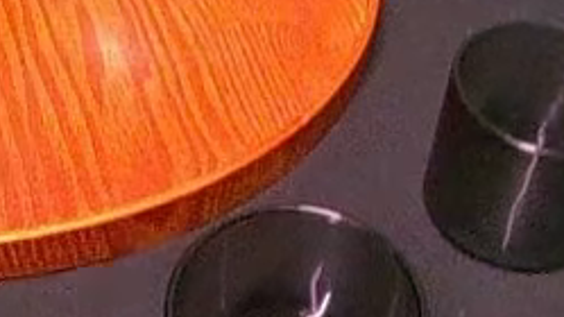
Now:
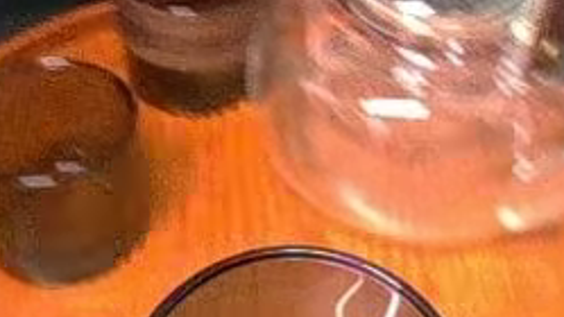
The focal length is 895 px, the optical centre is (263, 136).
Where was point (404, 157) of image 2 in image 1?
out of view
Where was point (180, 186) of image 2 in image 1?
out of view
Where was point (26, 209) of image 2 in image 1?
out of view
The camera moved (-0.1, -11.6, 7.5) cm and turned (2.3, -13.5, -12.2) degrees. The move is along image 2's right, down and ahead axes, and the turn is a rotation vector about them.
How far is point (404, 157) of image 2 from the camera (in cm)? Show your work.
In image 1: out of view, so can't triangulate
Depth ≈ 32.5 cm
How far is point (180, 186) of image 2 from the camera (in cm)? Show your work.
In image 1: out of view, so can't triangulate
Depth ≈ 37.8 cm
